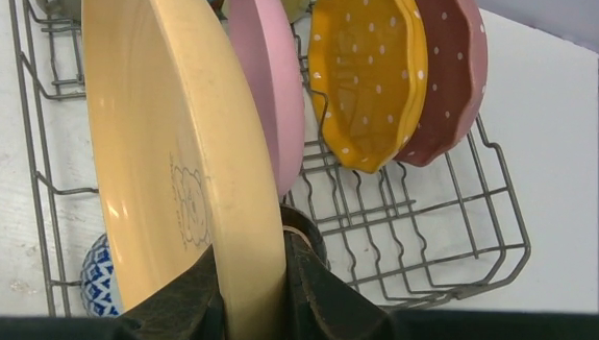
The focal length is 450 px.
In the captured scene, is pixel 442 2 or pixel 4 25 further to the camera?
pixel 4 25

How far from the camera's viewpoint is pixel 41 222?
0.360 meters

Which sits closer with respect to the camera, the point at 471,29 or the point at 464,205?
the point at 471,29

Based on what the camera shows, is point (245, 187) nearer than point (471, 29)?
Yes

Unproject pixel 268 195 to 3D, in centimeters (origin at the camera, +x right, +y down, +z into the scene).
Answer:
(-0.7, 0.6, 10.4)

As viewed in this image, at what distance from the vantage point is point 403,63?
0.375 m

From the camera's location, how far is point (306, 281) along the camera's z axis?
0.097 metres

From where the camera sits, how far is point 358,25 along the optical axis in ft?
1.420

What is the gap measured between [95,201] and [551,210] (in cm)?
53.9

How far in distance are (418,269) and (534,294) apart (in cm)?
15.5

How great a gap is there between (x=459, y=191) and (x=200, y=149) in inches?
18.12

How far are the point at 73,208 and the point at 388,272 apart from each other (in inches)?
12.98

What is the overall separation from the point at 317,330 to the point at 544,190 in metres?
0.606

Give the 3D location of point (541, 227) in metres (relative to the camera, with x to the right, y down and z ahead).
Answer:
(0.297, 0.072, 0.575)

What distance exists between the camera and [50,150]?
42.4cm

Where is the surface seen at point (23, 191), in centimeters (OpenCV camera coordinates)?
(-26.1, 2.0, 40.7)

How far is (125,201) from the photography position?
24.1 cm

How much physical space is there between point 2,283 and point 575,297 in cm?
63.0

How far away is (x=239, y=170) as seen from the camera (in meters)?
0.099

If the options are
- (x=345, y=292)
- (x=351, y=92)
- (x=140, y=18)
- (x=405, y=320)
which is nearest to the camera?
(x=405, y=320)

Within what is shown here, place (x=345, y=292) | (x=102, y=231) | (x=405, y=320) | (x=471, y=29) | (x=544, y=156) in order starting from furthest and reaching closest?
(x=544, y=156) → (x=102, y=231) → (x=471, y=29) → (x=345, y=292) → (x=405, y=320)

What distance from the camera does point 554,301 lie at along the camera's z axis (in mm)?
554

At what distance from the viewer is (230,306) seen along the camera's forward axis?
0.096 m
